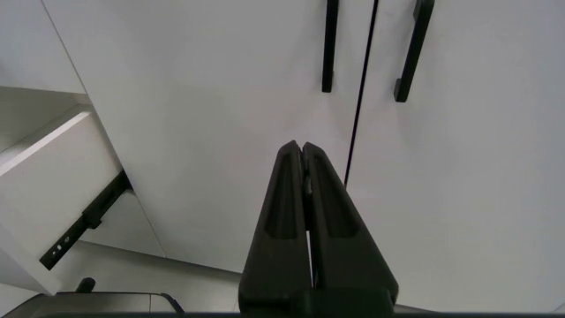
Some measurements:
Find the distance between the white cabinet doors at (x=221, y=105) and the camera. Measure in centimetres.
36.8 cm
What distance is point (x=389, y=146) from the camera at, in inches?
14.0 in
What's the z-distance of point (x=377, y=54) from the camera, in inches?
11.3 in
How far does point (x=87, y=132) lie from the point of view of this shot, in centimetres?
44.8 cm
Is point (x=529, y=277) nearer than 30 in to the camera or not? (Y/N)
Y
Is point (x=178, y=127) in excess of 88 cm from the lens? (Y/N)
N
